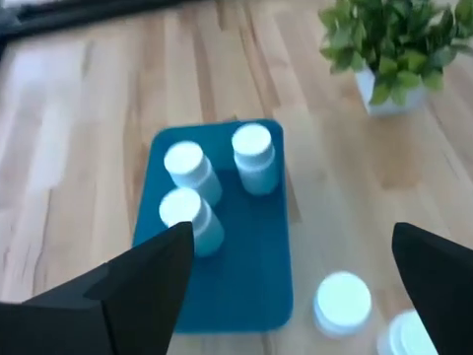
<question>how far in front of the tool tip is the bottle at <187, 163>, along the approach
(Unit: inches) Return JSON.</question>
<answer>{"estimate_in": 7.0}</answer>
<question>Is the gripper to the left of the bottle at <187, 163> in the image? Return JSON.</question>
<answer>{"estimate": false}</answer>
